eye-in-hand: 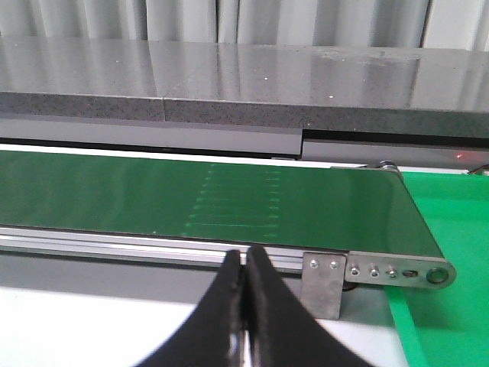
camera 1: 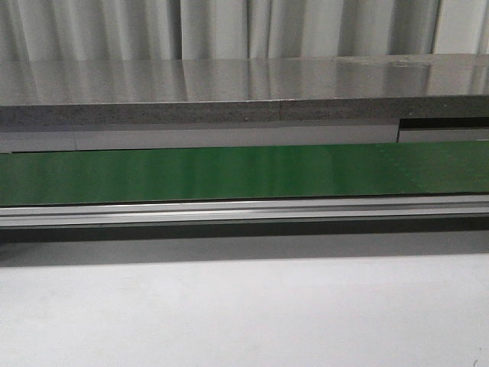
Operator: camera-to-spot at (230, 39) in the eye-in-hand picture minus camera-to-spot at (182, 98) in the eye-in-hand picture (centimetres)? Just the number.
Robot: 60.2
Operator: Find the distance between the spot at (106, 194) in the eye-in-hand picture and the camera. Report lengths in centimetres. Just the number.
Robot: 37.5
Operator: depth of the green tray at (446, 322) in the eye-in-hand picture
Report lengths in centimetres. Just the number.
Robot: 32.1
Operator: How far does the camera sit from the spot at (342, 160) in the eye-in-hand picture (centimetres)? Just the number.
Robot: 61.5
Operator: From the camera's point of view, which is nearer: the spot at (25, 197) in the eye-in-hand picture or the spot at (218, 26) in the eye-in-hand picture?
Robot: spot at (25, 197) in the eye-in-hand picture
